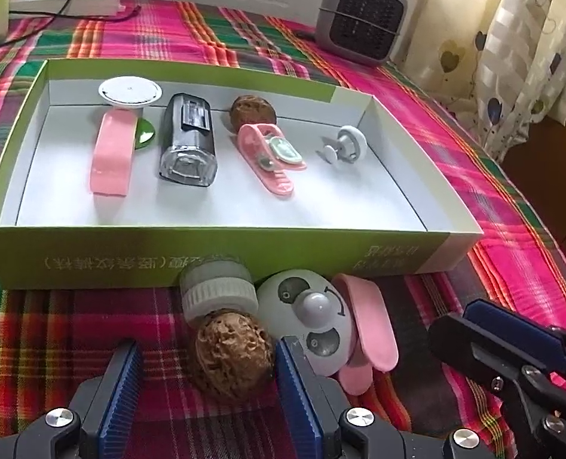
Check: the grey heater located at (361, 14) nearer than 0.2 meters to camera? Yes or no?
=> No
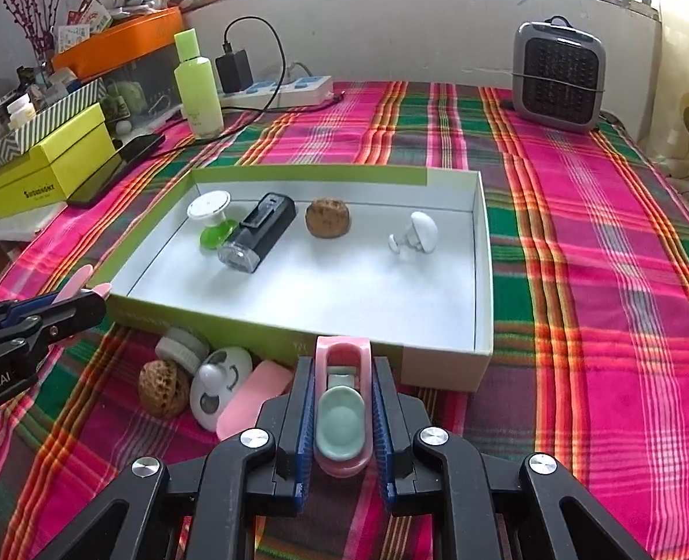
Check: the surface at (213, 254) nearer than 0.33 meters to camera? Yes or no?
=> Yes
